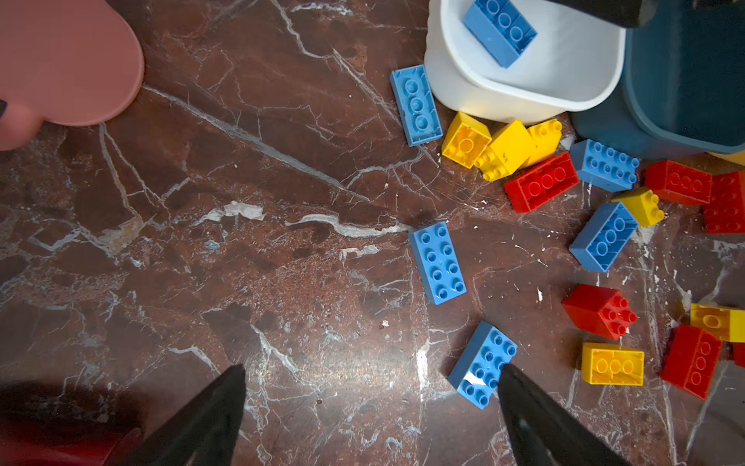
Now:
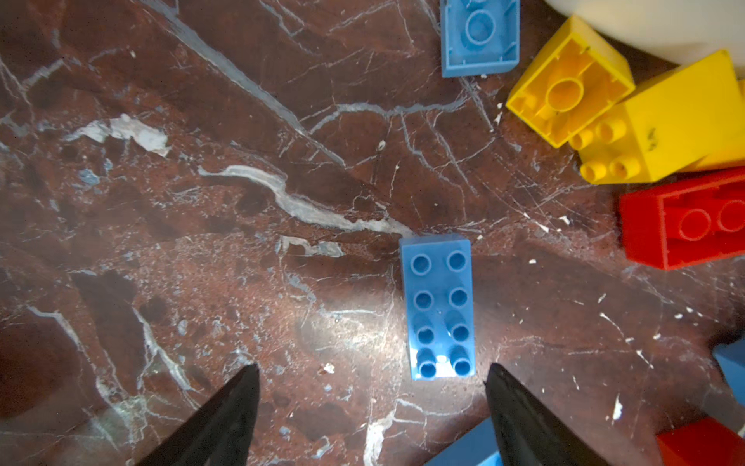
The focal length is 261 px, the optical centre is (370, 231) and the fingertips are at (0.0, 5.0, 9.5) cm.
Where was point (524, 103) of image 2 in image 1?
[450, 151]
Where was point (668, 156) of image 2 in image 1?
[513, 162]
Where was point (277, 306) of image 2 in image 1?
[346, 293]
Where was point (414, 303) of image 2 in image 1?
[428, 260]
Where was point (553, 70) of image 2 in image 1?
[458, 136]
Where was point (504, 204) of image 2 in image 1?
[454, 201]
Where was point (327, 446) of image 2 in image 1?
[395, 378]
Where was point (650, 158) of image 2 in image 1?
[506, 165]
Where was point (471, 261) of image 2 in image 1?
[448, 231]
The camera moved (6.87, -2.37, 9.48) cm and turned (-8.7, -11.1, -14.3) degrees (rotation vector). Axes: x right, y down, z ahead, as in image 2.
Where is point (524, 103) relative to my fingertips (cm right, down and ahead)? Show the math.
Match in image 1: (450, 151)
Lens distortion: small, but non-square pixels can throw off triangulation
Estimated depth ≈ 11.7 cm
Right of the camera ≈ 7.0 cm
Down from the camera ≈ -5.4 cm
Offset = (right, down, depth) − fingertips = (7.0, -5.4, 11.7) − (0.0, 5.0, 9.5) = (7.0, -10.4, 2.2) cm
Between the fingers? no
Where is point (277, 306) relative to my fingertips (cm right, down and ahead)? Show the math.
Match in image 1: (346, 293)
Lens distortion: small
With the camera's turn undone = (346, 293) rotated by (8.7, 11.1, 14.3) degrees = (387, 251)
Shift in x = 387 − 277 = 110 px
Pixels from centre = 387 − 370 = 17 px
Depth = (focal length × move right − pixels from centre × move ahead) / shift = (261 × 6.87 − 17 × 9.48) / 110 = (1793.07 − 161.16) / 110 = 1631.91 / 110 = 14.8 cm
Right of the camera ≈ -5.2 cm
Down from the camera ≈ 4.0 cm
Offset = (right, down, depth) − fingertips = (-5.2, 4.0, 14.8) − (0.0, 5.0, 9.5) = (-5.2, -1.0, 5.3) cm
Between the fingers? no
